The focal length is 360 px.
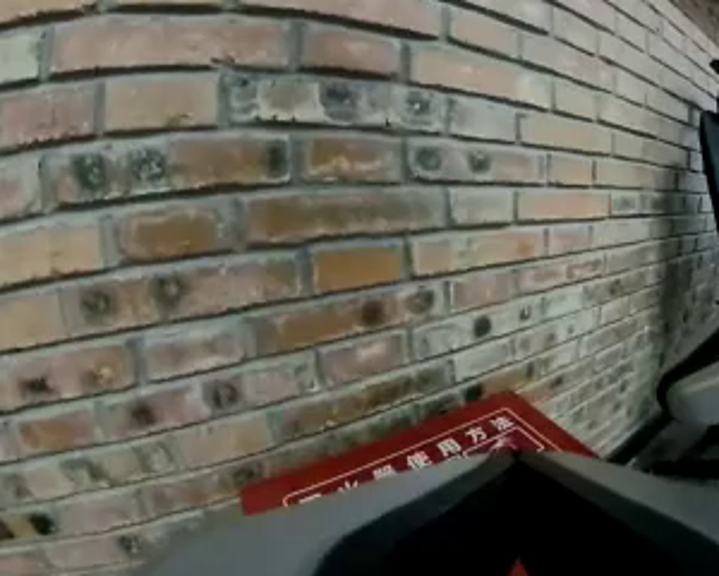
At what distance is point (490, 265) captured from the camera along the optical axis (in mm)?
497

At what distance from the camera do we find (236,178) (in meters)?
0.372

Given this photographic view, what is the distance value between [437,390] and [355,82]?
0.418 m

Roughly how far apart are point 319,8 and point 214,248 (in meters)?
0.269

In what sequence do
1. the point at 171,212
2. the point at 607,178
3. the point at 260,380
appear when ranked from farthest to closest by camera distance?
1. the point at 607,178
2. the point at 260,380
3. the point at 171,212

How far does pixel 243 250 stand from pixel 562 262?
48.3cm

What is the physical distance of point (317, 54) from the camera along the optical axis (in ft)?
1.184

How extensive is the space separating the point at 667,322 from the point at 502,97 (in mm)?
815

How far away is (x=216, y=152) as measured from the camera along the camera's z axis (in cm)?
36.0

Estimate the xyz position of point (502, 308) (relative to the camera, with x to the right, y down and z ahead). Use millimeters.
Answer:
(214, 33, 524)

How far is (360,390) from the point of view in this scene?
476 mm

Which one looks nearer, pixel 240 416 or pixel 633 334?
pixel 240 416

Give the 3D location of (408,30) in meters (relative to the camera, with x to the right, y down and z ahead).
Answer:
(0.036, -0.302, 0.377)

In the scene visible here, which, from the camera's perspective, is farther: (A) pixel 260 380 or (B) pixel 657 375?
(B) pixel 657 375

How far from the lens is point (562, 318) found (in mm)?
577

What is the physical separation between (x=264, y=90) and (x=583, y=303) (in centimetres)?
61.6

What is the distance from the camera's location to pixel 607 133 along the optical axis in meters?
0.513

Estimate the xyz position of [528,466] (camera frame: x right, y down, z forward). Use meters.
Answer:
(0.045, 0.053, 0.091)

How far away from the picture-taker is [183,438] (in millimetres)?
415

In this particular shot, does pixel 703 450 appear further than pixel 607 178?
Yes

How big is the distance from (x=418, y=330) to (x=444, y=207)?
6.53 inches

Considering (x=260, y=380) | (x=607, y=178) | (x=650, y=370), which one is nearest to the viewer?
(x=260, y=380)

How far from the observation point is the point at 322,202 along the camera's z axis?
0.404 m
